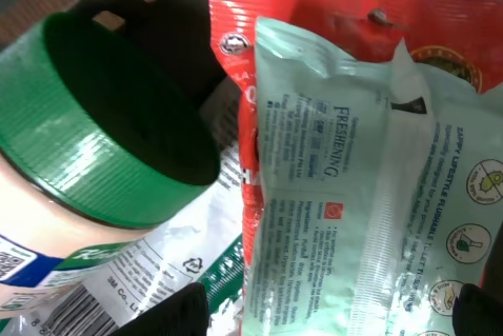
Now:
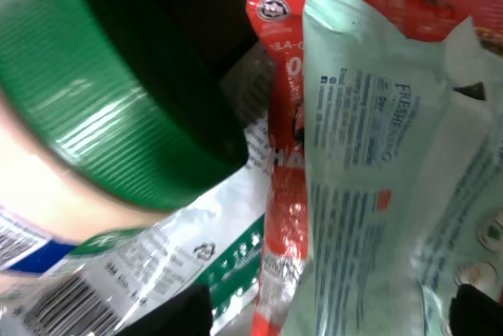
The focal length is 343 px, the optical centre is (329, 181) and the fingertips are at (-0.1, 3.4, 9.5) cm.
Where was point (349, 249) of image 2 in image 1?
[297, 250]
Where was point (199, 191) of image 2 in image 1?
[172, 210]
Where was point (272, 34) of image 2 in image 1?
[232, 66]
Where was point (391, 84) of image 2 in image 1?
[330, 107]
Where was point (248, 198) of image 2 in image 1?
[228, 215]
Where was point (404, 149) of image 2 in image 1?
[352, 165]
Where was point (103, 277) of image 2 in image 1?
[106, 290]
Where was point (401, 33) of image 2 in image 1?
[351, 56]
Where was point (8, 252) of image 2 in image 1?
[6, 264]
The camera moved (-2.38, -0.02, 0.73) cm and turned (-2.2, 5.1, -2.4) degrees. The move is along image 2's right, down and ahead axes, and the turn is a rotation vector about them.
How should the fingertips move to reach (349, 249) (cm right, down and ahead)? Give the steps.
Match in image 1: (297, 250)
Lens distortion: small
With the camera's turn undone = (297, 250) rotated by (2.2, -5.1, 2.4) degrees = (264, 235)
Parallax in x = 264 - 349 = -85 px
Pixels from centre = 264 - 329 = -65 px
Depth = (focal length * move right - pixels from centre * move ahead) / parallax = (343 * (-2.38) - (-65) * 0.73) / (-85) = (-816.34 - (-47.45)) / (-85) = -768.89 / (-85) = 9.0 cm
Right of the camera = (x - centre x) * depth / focal length = (349 - 329) * 9.0 / 343 = 0.5 cm
Down from the camera = (y - centre y) * depth / focal length = (249 - 181) * 9.0 / 343 = 1.8 cm
From the fingertips = (right, down, depth) - fingertips = (0.5, 1.8, 9.0) - (-0.1, 3.4, 9.5) = (0.6, -1.6, -0.5) cm
Between the fingers? maybe
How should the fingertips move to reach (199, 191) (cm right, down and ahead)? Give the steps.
Match in image 1: (172, 210)
Lens distortion: small
With the camera's turn undone = (172, 210) rotated by (2.2, -5.1, 2.4) degrees = (133, 190)
Parallax in x = 133 - 199 = -66 px
Pixels from centre = 133 - 329 = -196 px
Depth = (focal length * move right - pixels from centre * move ahead) / parallax = (343 * (-2.38) - (-196) * 0.73) / (-66) = (-816.34 - (-143.08)) / (-66) = -673.26 / (-66) = 10.2 cm
Right of the camera = (x - centre x) * depth / focal length = (199 - 329) * 10.2 / 343 = -3.9 cm
Down from the camera = (y - centre y) * depth / focal length = (191 - 181) * 10.2 / 343 = 0.3 cm
From the fingertips = (right, down, depth) - fingertips = (-3.9, 0.3, 10.2) - (-0.1, 3.4, 9.5) = (-3.8, -3.1, 0.7) cm
Between the fingers? no
